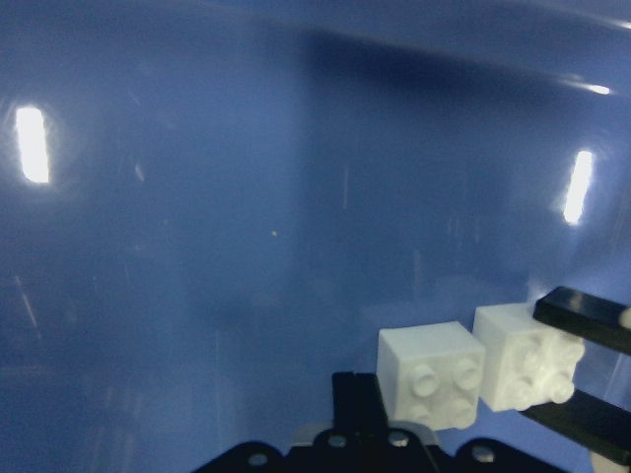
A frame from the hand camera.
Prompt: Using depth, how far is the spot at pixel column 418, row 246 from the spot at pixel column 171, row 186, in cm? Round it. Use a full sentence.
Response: The estimated distance from the spot at pixel column 171, row 186 to the spot at pixel column 418, row 246 is 9cm.

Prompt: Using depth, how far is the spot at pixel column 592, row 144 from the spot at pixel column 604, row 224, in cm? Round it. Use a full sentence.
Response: The estimated distance from the spot at pixel column 604, row 224 to the spot at pixel column 592, row 144 is 3cm.

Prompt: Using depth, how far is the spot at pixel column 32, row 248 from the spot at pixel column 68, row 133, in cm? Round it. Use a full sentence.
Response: The estimated distance from the spot at pixel column 68, row 133 to the spot at pixel column 32, row 248 is 3cm.

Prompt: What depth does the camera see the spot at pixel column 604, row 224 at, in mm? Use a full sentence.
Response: The spot at pixel column 604, row 224 lies at roughly 180mm from the camera.

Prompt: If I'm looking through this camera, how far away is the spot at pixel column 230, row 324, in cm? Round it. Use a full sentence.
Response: Measured from the camera, the spot at pixel column 230, row 324 is 15cm away.

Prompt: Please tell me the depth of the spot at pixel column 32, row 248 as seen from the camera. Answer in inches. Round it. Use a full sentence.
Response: From the lens, the spot at pixel column 32, row 248 is about 5in away.

